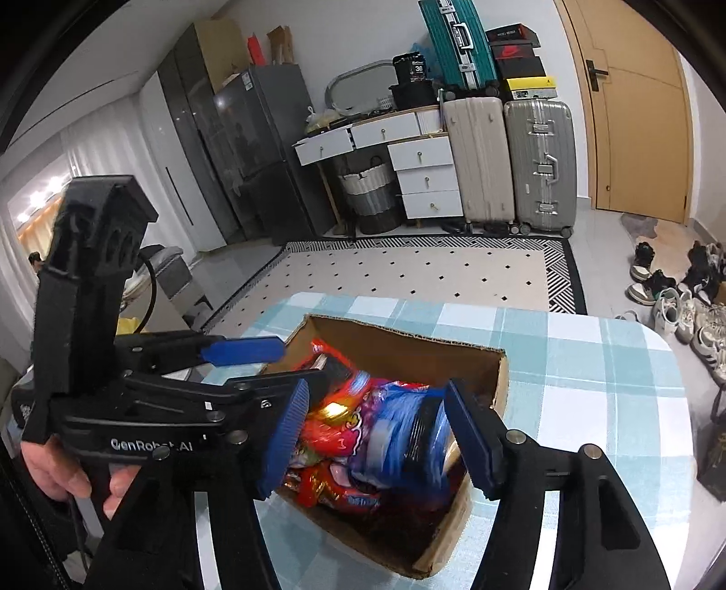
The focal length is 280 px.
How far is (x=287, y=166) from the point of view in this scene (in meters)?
1.589

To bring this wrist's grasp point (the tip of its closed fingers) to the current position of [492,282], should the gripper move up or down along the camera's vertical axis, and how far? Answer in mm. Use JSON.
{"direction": "up", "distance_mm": 170}

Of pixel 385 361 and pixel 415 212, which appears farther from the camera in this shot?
pixel 415 212

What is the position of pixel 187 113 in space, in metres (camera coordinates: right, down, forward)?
(-1.643, -1.760, 1.513)

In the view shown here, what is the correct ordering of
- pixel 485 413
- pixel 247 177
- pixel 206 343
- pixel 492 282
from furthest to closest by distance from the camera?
pixel 247 177
pixel 492 282
pixel 206 343
pixel 485 413

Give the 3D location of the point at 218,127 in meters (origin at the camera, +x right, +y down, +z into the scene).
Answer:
(-1.225, -1.461, 1.547)

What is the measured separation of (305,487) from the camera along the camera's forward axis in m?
0.155

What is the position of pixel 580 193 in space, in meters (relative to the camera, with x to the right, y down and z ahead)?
(1.357, -0.810, 1.348)

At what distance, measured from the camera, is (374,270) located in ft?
4.614

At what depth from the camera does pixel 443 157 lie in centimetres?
124.6

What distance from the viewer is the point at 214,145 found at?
5.547 ft

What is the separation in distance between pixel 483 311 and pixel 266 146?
72.80 inches

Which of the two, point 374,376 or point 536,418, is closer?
point 536,418

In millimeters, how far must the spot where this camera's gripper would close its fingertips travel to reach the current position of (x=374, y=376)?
159

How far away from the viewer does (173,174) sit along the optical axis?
2074 millimetres

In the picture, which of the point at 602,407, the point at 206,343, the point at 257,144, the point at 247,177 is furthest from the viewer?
the point at 247,177

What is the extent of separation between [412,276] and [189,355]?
1.175 metres

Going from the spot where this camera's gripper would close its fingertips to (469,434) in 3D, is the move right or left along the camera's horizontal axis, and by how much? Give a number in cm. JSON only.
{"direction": "right", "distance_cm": 3.1}

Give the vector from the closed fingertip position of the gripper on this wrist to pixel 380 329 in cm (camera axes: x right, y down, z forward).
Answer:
(0.3, -2.5, 10.2)

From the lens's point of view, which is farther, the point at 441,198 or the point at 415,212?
the point at 415,212

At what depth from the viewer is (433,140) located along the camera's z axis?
120.1 centimetres

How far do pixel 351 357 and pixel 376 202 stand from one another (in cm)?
152.6

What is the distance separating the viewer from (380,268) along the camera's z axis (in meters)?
1.408

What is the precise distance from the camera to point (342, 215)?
74.80 inches

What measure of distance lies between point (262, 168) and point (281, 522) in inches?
81.51

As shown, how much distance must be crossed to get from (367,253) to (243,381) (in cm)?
152.5

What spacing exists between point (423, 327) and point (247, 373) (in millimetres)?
275
